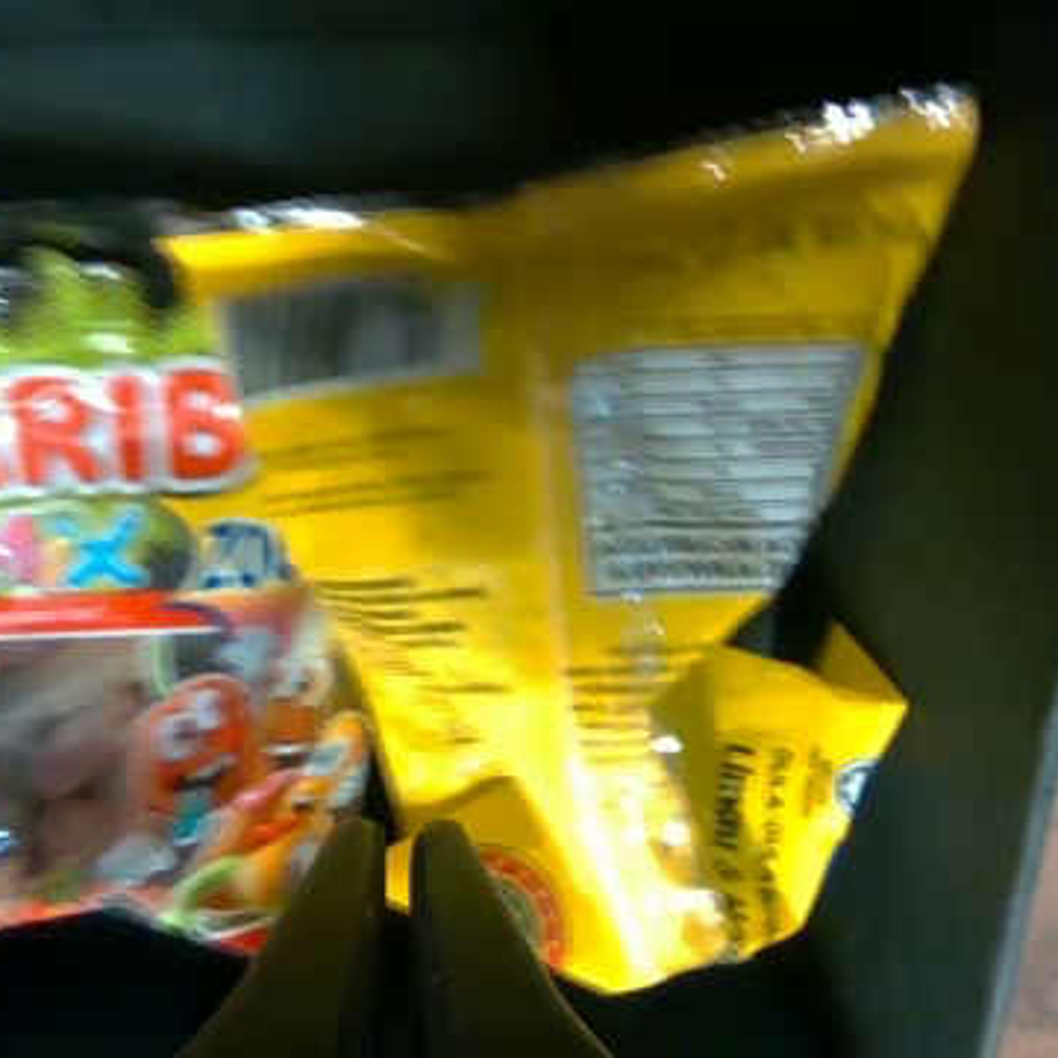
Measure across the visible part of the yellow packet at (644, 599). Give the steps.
Actual span ≈ 12.3 cm
Edge pixels: (569, 177), (709, 958)
Span in pixels = √((709 - 569)² + (958 - 177)²) = 793 px
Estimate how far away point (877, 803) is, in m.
0.155
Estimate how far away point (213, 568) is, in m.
0.171
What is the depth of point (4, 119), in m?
0.157
